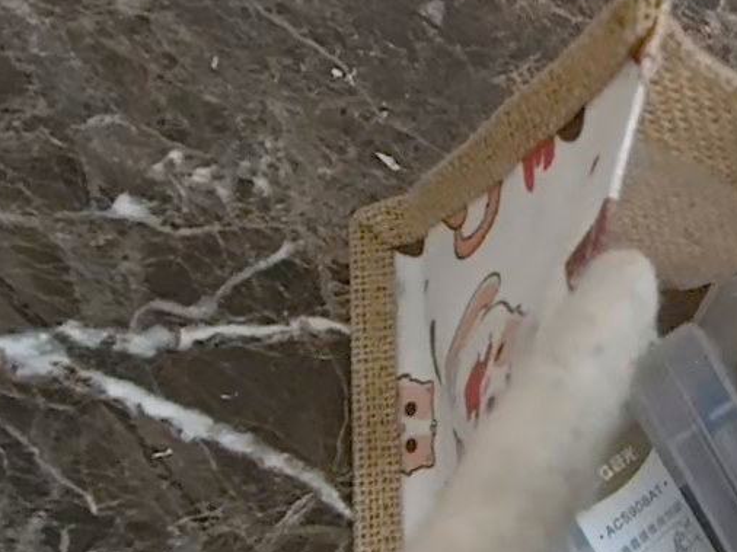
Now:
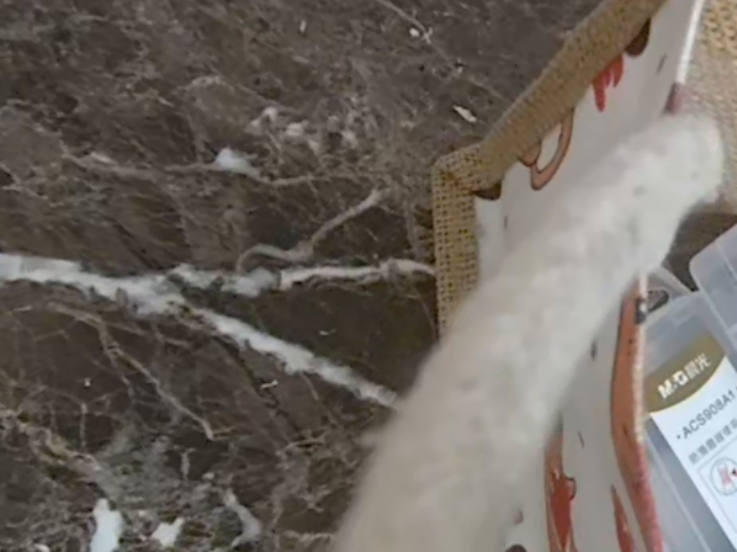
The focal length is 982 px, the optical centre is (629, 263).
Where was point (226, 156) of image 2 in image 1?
[123, 203]
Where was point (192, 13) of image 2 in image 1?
[92, 45]
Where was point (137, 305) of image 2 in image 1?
[17, 366]
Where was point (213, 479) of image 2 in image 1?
out of view
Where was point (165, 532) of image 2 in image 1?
out of view
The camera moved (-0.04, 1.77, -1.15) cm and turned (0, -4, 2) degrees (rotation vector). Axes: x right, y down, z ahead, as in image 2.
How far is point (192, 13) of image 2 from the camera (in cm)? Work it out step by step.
Same point in image 1: (92, 45)
Lens distortion: small, but non-square pixels can throw off triangulation
Depth by eye ≈ 27.8 cm
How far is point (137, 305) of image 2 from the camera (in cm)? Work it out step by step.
Same point in image 1: (17, 366)
Lens distortion: small
Corrected for the turn = (17, 366) rotated by (0, 4, -2) degrees = (112, 381)
Parallax in y = 381 − 305 = 76 px
Pixels from centre = 381 − 263 = 118 px
Depth = (focal length × move down − pixels from centre × move ahead) ÷ parallax = (982 × 1.77 − 118 × (-1.15)) ÷ 76 = (1738.14 − (-135.7)) ÷ 76 = 1873.84 ÷ 76 = 24.7 cm
